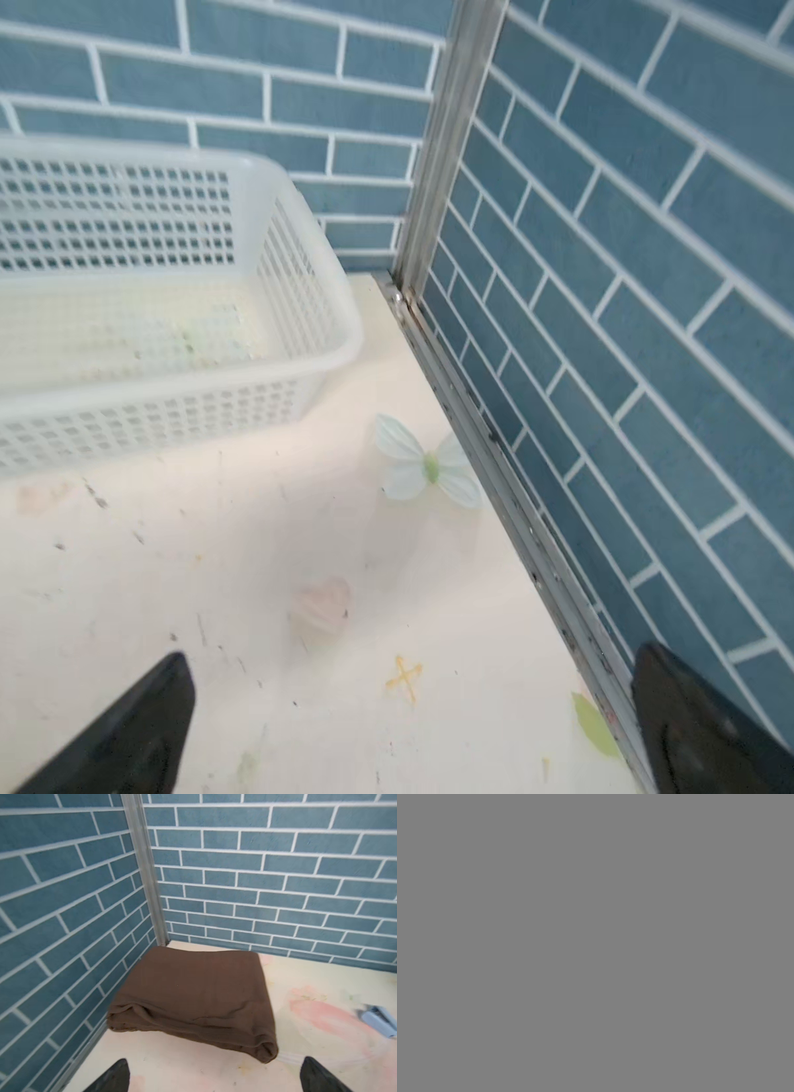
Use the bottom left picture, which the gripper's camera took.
Let's figure out how wide the trousers near (195, 993) is. Spell it out.
Answer: twenty-three centimetres
From where this photo was taken, how far away is the small light blue stapler near (381, 1020)? Spell it out.
Answer: thirty-six centimetres
Give an estimate of the overall length of the trousers near (195, 993). Spell it out.
Answer: thirty-four centimetres
